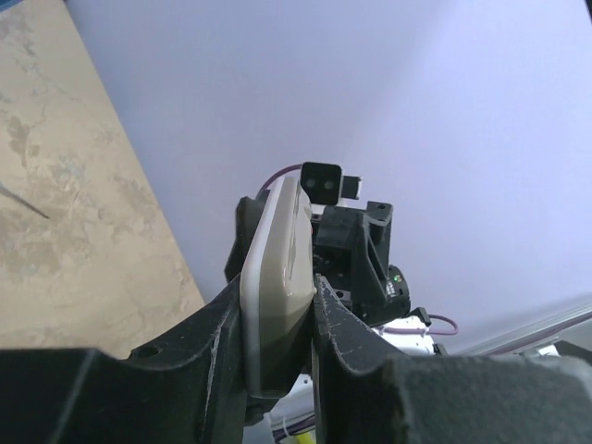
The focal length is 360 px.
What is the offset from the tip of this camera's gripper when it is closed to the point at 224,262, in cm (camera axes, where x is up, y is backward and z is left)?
(-5.7, -64.1, 16.1)

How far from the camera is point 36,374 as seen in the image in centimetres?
3.2

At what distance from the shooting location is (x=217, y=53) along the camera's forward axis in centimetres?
73.8

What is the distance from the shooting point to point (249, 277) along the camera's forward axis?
108mm

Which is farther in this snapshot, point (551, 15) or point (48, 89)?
point (551, 15)

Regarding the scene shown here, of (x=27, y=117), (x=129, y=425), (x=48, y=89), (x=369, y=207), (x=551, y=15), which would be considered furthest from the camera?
(x=551, y=15)

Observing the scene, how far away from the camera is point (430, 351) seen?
51.5cm

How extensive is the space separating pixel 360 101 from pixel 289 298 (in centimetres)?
70.2

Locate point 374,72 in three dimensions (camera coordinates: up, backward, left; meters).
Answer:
(0.310, -0.731, -0.147)

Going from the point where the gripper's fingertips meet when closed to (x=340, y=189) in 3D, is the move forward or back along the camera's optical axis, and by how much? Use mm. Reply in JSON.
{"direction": "forward", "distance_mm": 208}

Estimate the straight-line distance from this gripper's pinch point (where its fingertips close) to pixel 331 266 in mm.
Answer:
160

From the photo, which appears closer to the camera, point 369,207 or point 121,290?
point 369,207

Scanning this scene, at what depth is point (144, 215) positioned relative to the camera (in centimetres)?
66.6

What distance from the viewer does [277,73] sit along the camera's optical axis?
738 mm

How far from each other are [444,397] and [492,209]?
0.83 metres

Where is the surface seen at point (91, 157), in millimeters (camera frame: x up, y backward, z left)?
(107, -572, 337)

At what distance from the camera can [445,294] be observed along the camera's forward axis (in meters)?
0.79

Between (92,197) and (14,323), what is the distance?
23.7 centimetres

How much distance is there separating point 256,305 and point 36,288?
389 millimetres

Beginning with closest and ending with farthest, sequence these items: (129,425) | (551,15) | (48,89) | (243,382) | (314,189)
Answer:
(129,425), (243,382), (314,189), (48,89), (551,15)

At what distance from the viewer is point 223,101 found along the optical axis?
0.75 m

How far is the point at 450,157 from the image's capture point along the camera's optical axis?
75.1cm

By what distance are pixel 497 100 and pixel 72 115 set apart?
2.581ft

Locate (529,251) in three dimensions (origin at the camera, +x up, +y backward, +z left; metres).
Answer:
(-0.057, -0.770, -0.491)

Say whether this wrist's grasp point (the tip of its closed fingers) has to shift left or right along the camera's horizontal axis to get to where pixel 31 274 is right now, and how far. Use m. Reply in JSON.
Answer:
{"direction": "left", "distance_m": 0.281}

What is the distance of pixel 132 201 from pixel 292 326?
0.62 m

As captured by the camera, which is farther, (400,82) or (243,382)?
(400,82)
